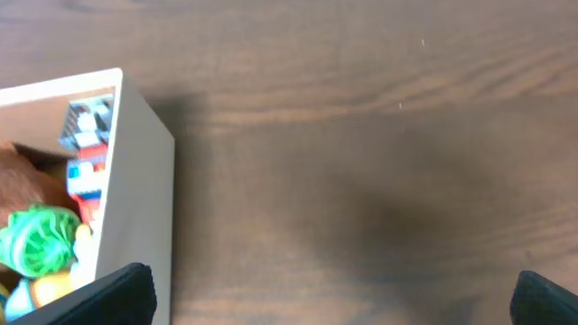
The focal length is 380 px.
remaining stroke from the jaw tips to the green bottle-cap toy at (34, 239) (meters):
0.139
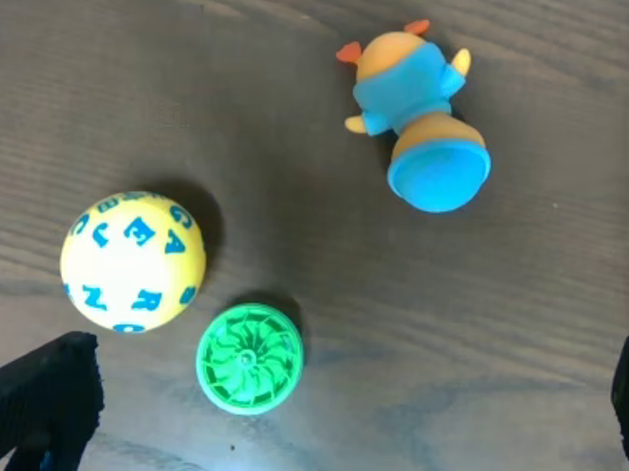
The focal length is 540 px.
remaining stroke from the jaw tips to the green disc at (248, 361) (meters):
0.121
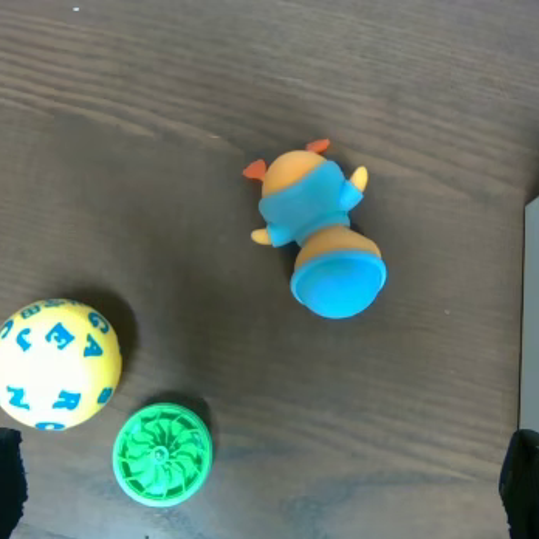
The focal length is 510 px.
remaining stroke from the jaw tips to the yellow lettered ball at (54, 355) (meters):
0.125
